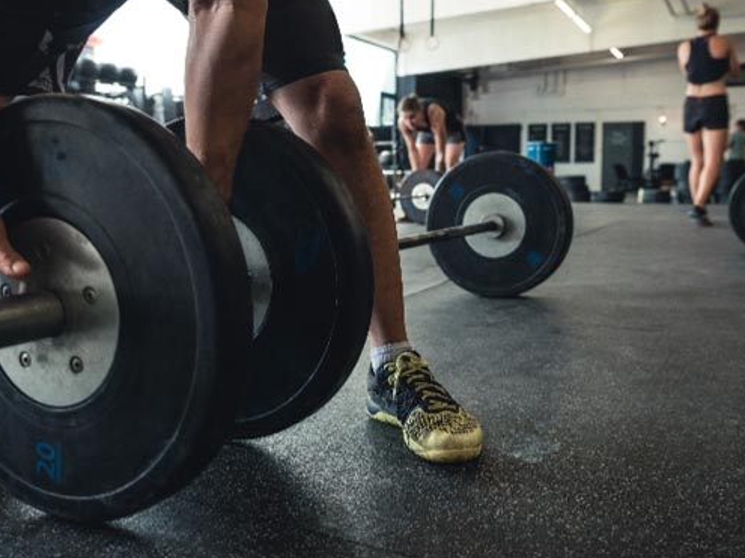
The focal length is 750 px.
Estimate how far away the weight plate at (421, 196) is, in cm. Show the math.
Endpoints: (428, 168), (409, 221)
True span ≈ 32.5 cm
Span in pixels = sqrt((428 - 409)^2 + (221 - 168)^2) = 56 px
Depth = focal length * true span / span in pixels = 750 * 32.5 / 56 = 435.3 cm
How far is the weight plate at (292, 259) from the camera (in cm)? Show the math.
Endpoints: (270, 121), (272, 435)
True span ≈ 33.4 cm
Span in pixels = sqrt((272 - 270)^2 + (435 - 121)^2) = 314 px
Depth = focal length * true span / span in pixels = 750 * 33.4 / 314 = 79.8 cm
